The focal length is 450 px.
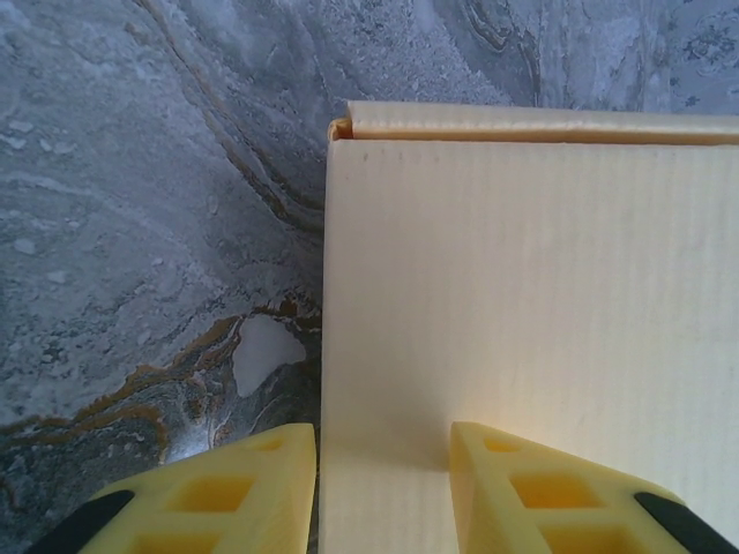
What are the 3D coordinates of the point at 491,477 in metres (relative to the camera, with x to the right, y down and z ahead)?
(0.017, 0.030, 0.067)

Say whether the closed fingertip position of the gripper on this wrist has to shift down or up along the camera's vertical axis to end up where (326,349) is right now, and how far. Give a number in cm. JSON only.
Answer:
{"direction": "up", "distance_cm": 2.0}

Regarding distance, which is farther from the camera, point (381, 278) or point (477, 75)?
point (477, 75)

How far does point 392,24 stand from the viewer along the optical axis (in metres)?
0.14

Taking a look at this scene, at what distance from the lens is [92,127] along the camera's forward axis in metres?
0.08

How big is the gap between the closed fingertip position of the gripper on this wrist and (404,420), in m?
0.007

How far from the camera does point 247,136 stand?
0.350 ft

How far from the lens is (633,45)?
1.235 feet

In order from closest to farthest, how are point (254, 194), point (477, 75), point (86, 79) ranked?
point (86, 79) < point (254, 194) < point (477, 75)

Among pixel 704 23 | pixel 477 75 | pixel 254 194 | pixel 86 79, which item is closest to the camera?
pixel 86 79

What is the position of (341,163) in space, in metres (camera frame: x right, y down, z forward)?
(-0.007, -0.023, 0.091)

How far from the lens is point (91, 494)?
0.276 ft

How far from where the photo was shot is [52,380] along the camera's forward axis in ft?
0.26

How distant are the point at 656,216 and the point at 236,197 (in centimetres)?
9.2

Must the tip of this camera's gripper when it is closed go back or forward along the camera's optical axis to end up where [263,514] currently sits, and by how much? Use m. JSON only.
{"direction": "back", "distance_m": 0.034}

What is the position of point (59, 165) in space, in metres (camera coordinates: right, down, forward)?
(-0.055, -0.020, 0.079)

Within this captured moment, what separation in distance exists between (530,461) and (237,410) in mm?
67

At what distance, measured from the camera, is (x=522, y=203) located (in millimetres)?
93

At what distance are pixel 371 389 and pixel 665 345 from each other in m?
0.06

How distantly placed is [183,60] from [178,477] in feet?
0.27

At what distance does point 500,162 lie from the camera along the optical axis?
0.301 feet

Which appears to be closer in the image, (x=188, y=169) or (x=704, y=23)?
(x=188, y=169)

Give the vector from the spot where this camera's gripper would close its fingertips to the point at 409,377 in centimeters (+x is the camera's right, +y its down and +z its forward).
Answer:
(0.6, -1.4, 0.1)

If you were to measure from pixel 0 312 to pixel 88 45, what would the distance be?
0.05 m

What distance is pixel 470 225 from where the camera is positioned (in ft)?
0.30

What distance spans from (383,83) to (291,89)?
38mm
